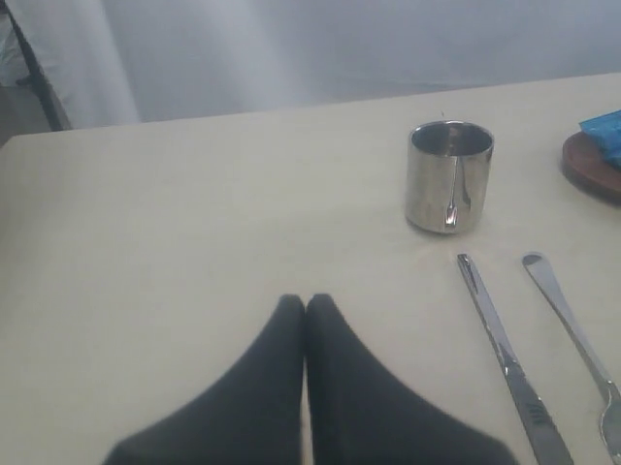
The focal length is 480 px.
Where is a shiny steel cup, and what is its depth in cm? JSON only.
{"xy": [441, 167], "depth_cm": 37.8}
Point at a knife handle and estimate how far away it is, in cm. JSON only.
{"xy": [544, 436], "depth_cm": 26.9}
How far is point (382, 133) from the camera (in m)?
0.607
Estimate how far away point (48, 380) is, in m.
0.319
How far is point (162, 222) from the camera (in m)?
0.467
